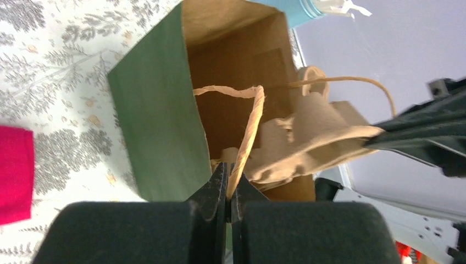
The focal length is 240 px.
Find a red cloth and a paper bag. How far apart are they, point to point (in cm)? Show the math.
Red cloth: pixel (16, 139), depth ~ 30.1 cm
Paper bag: pixel (217, 44), depth ~ 29.0 cm
Gap in the image plane ~ 28.6 cm
Depth gap = 30.1 - 29.0 = 1.1 cm
Distance = sqrt(gap in the image plane**2 + depth gap**2) = sqrt(28.6**2 + 1.1**2) = 28.6 cm
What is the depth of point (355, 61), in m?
0.653
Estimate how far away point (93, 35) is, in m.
0.363
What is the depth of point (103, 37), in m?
0.372
